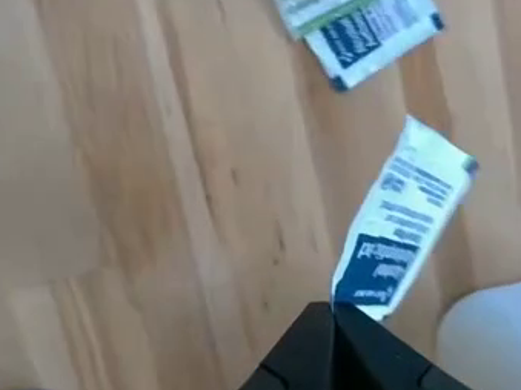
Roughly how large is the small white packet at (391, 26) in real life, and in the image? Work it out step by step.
Actual size ≈ 5.4 cm
Opposite edges: (322, 65), (433, 3)
Apparent size = √((433 − 322)² + (65 − 3)²) = 127 px
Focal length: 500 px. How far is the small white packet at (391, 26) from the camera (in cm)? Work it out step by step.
Depth = focal length × actual size / apparent size = 500 × 5.4 / 127 = 21.3 cm
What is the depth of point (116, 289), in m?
0.213
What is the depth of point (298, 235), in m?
0.220
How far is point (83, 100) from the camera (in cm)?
19.3
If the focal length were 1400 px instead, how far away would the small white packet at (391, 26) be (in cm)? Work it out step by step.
Depth = focal length × actual size / apparent size = 1400 × 5.4 / 127 = 59.5 cm
